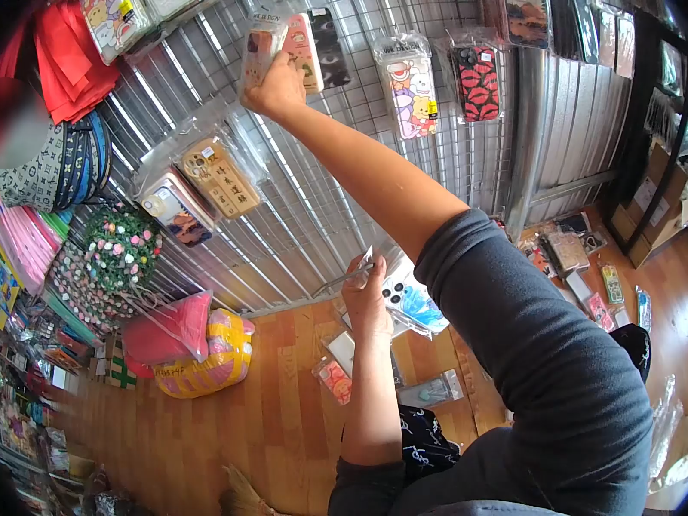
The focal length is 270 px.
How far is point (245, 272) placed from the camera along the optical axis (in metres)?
0.87

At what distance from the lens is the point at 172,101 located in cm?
39.2

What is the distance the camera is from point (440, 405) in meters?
0.69

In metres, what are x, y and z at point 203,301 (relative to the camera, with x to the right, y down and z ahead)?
(-0.522, 0.161, 0.877)

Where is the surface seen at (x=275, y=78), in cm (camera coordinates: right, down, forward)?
(-8.8, -22.4, 26.7)

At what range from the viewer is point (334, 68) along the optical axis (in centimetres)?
38.5

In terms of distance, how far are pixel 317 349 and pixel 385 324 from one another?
661 mm

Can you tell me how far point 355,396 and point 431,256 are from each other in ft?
0.70

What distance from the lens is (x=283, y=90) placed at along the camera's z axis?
0.880ft

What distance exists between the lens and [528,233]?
2.863 ft

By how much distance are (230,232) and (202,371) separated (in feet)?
1.77

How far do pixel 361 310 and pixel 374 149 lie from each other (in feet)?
0.64

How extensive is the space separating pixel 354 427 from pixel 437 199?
0.29 m

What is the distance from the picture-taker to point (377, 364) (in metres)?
0.32

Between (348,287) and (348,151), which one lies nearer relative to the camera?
(348,151)

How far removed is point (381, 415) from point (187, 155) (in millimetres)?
508

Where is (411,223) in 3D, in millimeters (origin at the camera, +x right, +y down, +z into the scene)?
(61, -31, 231)

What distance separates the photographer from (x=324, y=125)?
0.851ft

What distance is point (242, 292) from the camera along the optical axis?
3.171ft
